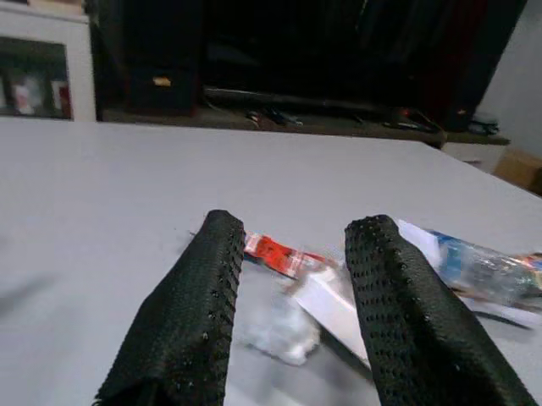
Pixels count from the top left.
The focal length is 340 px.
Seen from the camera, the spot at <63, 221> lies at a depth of 0.35 metres.
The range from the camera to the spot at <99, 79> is 0.99 metres.
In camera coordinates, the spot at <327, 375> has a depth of 0.24 metres.
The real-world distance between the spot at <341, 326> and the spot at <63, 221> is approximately 0.29 metres.
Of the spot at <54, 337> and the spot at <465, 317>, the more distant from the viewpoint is the spot at <54, 337>.
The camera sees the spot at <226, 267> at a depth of 0.07 metres.
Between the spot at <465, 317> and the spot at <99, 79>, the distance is 1.13 metres.
